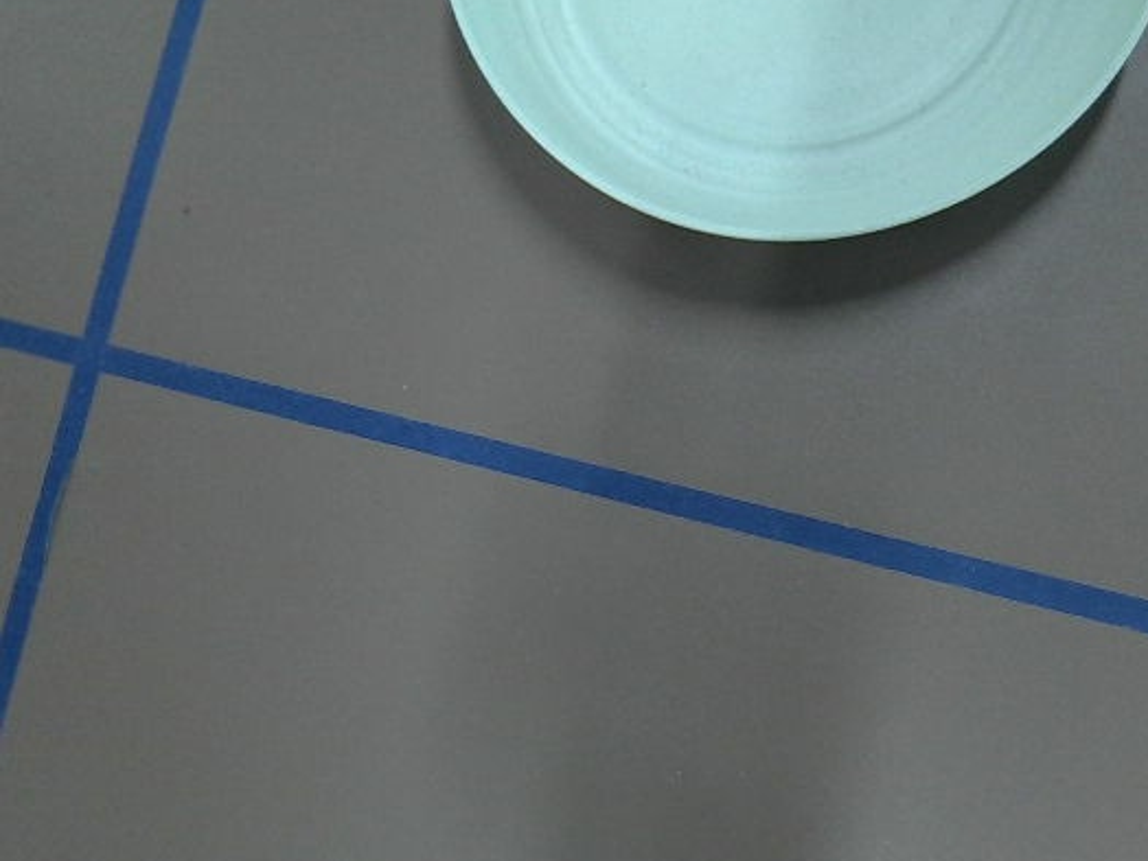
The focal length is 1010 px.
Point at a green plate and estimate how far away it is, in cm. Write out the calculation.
Location: (811, 69)
Edge pixels: (509, 112), (1085, 112)
Size in the image = 1085 − 509 = 576 px
Physical size ≈ 17.3 cm
Depth = focal length × physical size ÷ size in the image = 1010 × 17.3 ÷ 576 = 30.3 cm
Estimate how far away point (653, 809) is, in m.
0.330
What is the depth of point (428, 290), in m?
0.346
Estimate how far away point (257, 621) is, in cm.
34.7
